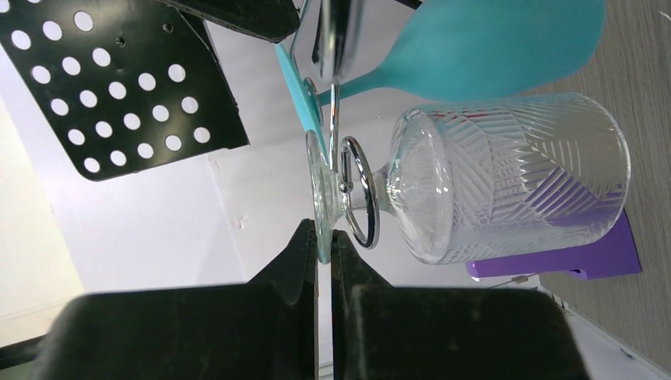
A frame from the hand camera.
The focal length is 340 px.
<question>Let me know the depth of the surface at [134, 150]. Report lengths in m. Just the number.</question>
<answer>0.486</answer>
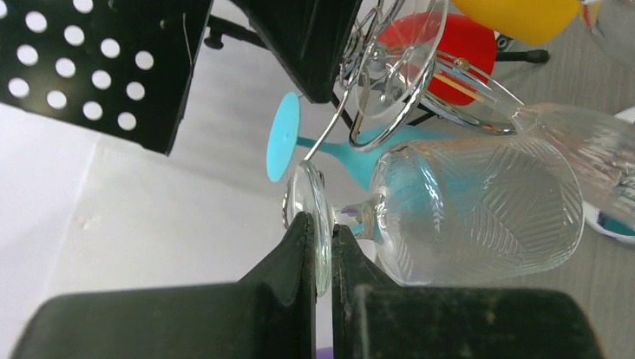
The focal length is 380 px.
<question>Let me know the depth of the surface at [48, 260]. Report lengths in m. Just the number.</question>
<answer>0.663</answer>
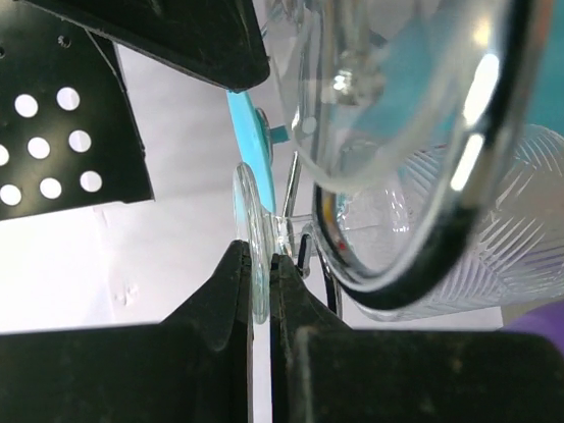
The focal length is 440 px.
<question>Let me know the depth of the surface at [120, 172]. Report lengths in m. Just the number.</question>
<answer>0.455</answer>
